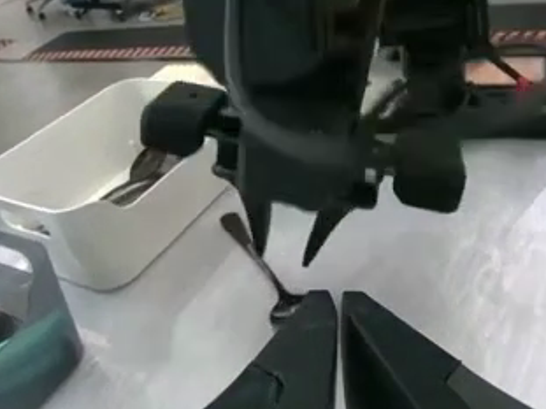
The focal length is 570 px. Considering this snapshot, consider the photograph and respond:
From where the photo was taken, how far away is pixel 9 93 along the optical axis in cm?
341.6

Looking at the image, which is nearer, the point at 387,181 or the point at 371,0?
the point at 371,0

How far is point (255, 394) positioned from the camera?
65 millimetres

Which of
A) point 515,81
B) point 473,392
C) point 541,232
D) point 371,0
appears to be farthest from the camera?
point 515,81

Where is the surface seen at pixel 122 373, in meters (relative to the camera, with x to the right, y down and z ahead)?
(-0.096, 0.107, 0.361)

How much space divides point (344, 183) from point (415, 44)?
267 millimetres

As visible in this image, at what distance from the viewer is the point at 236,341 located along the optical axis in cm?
36.5

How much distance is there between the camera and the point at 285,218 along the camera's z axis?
1.515 ft

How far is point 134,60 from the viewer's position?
11.346 feet

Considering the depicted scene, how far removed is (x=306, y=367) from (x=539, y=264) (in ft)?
1.118

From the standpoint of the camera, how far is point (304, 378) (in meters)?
0.069

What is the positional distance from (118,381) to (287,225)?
0.174 meters

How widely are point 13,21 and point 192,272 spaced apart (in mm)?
4984

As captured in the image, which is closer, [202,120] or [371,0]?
[371,0]

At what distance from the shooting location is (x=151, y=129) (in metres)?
0.329

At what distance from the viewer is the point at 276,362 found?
0.074m

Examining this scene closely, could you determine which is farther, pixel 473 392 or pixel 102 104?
pixel 102 104

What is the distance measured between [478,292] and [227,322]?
0.540 ft

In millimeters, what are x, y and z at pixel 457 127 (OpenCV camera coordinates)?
(164, -68, 503)

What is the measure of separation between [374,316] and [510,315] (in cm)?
28.2

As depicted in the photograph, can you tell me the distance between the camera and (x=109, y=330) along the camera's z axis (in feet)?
1.298

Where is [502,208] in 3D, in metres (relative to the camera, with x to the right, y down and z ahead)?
(0.171, 0.003, 0.418)

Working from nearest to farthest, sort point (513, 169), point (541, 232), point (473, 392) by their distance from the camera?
point (473, 392) < point (541, 232) < point (513, 169)
